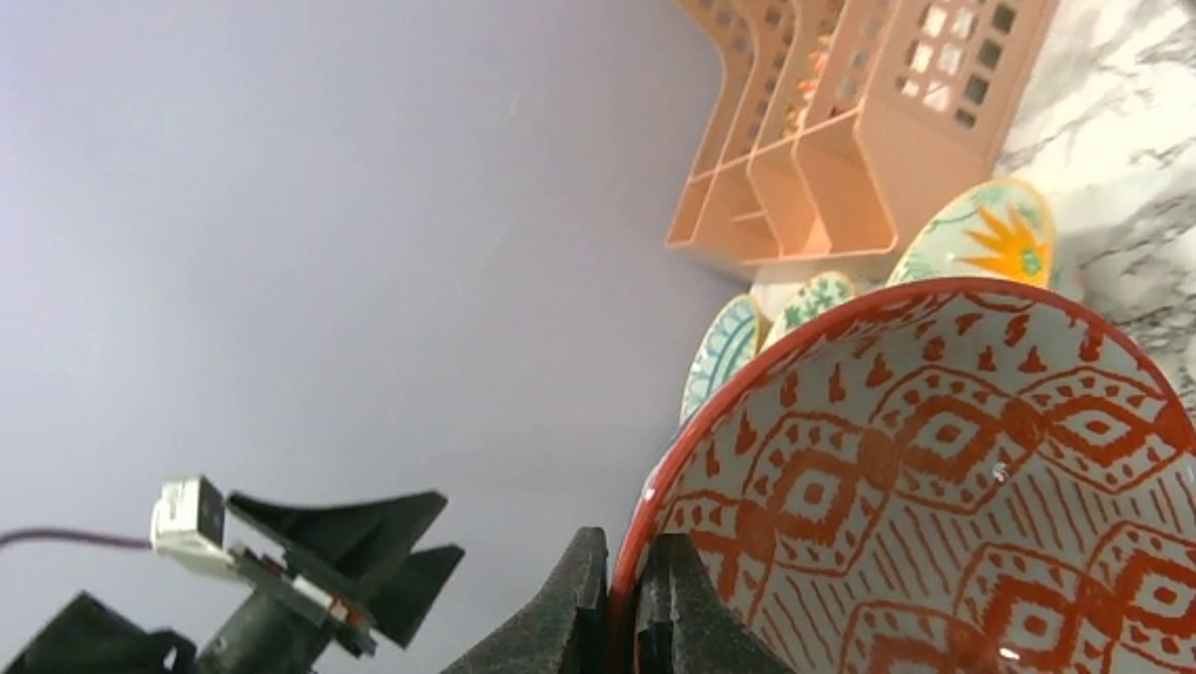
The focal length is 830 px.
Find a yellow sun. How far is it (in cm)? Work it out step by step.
Location: (1018, 255)
Edges: (978, 231), (1047, 256)
Size in pixels = sqrt((1047 - 978)**2 + (256 - 231)**2) = 73 px
Physical size ~ 3.4 cm
Distance = focal length * physical size / size in pixels = 830 * 3.4 / 73 = 38.7 cm
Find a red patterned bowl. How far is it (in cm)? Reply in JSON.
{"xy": [949, 490], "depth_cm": 18.0}
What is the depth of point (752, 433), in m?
0.158
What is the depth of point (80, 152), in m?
0.635
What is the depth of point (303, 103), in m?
0.672
